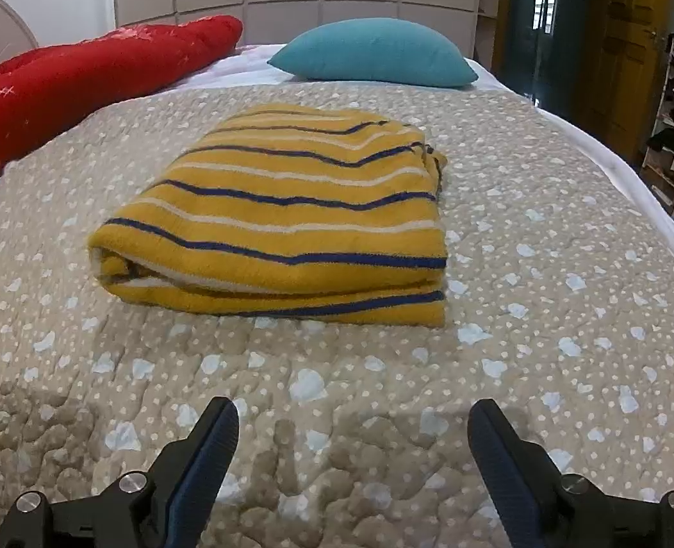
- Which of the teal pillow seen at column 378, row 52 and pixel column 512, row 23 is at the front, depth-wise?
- The teal pillow seen at column 378, row 52 sits closer.
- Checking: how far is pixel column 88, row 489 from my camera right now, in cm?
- It's about 13.1 cm away.
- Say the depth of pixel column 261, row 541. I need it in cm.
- 12.8 cm, roughly.
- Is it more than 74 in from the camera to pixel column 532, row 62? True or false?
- true
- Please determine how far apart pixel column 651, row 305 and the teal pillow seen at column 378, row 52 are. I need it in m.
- The distance is about 0.715 m.
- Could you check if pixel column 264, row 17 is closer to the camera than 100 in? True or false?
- true
